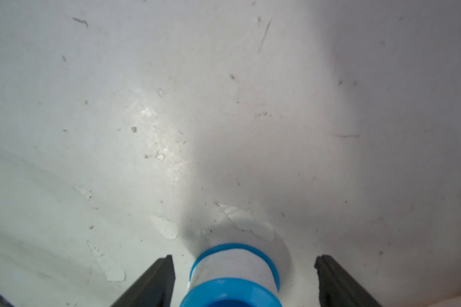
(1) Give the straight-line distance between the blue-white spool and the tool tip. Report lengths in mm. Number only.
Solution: 10
